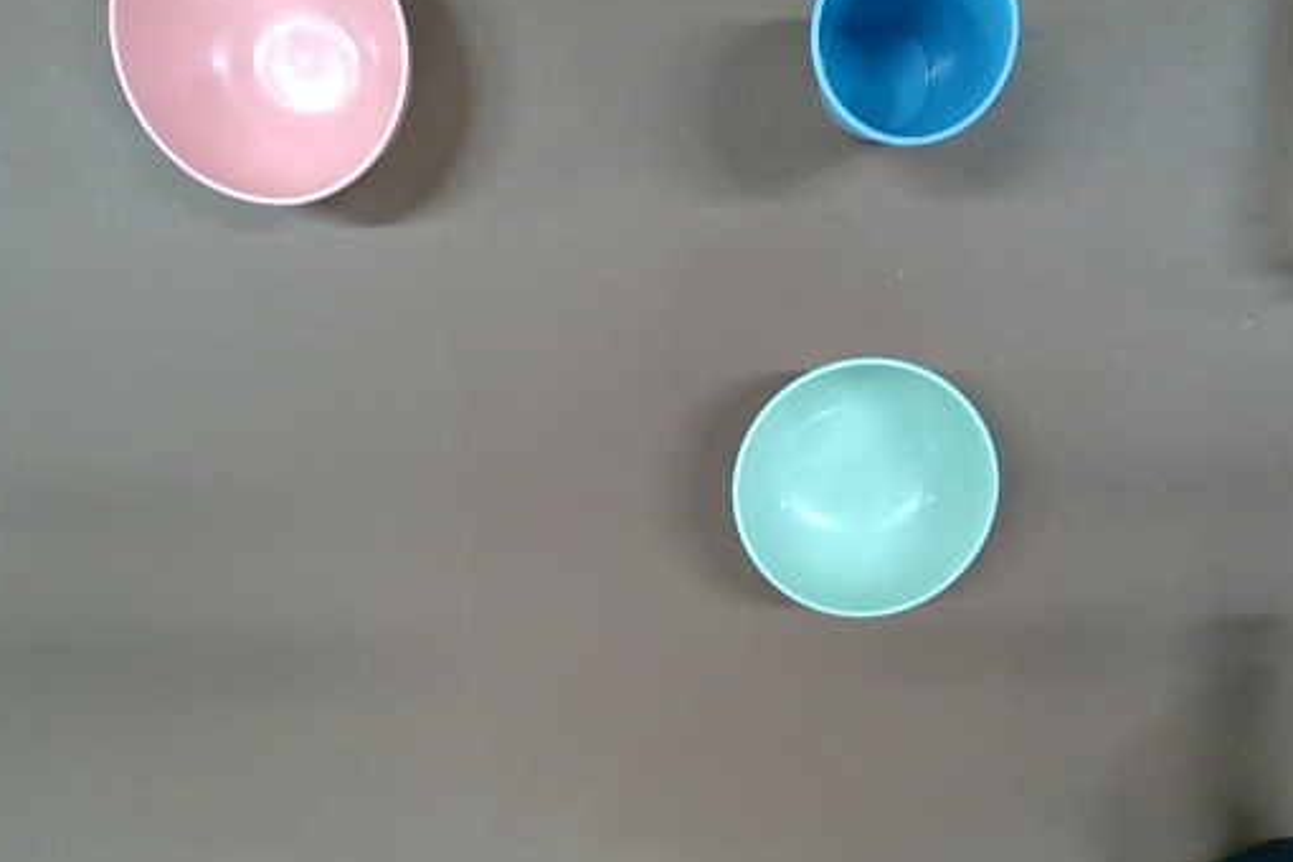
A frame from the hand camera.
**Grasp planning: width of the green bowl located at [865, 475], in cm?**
Close to 13.6 cm.

